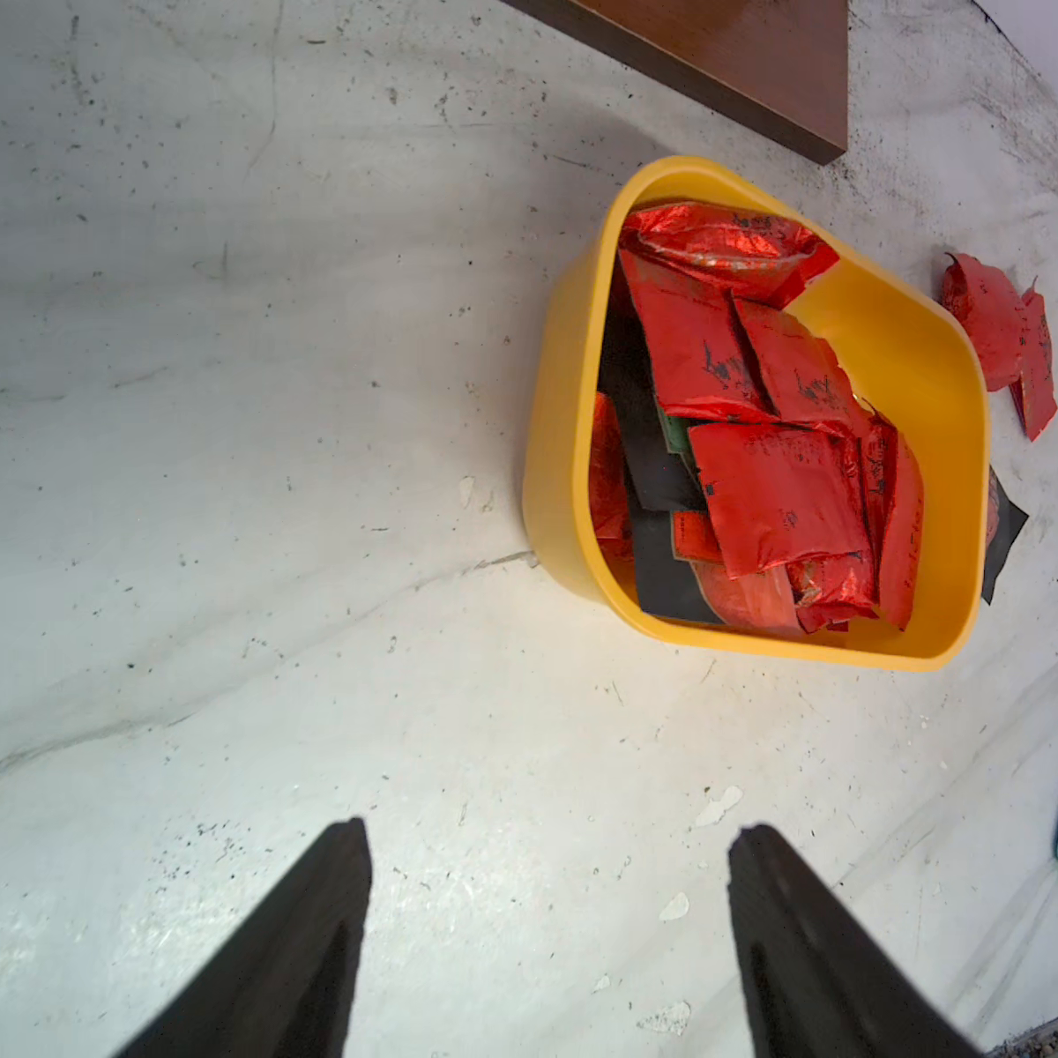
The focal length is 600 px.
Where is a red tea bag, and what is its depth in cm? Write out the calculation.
Location: (775, 482)
Opposite edges: (764, 426), (793, 560)
Span in pixels = sqrt((793 - 764)^2 + (560 - 426)^2) = 137 px
Physical span: about 5.2 cm
Depth = focal length * physical span / span in pixels = 600 * 5.2 / 137 = 22.8 cm
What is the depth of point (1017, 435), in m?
0.46
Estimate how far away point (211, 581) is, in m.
0.19
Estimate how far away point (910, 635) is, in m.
0.30
